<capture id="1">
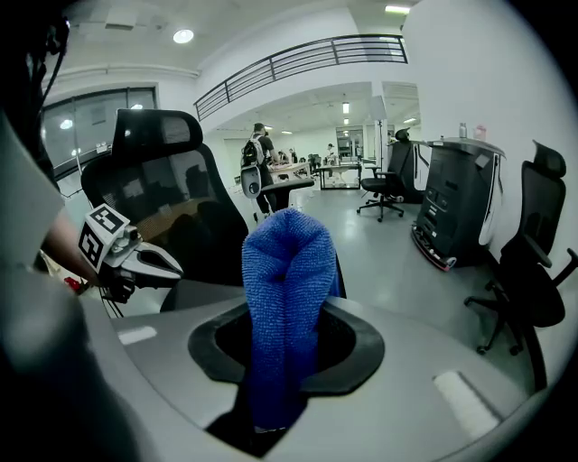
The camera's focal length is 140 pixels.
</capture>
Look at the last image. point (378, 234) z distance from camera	1.4 meters.
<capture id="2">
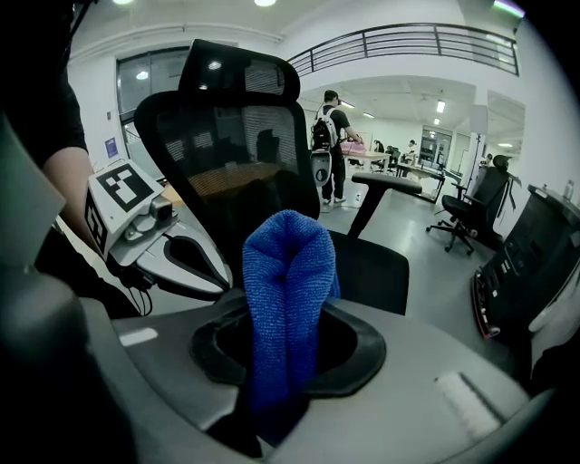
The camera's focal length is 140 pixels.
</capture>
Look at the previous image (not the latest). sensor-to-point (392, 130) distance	4.6 meters.
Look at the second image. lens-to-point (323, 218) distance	1.8 meters.
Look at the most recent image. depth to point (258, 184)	0.4 meters.
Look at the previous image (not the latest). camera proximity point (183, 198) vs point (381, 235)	Point (183, 198).
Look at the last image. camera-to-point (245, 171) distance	0.3 meters.
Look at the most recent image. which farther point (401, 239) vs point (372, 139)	Point (372, 139).
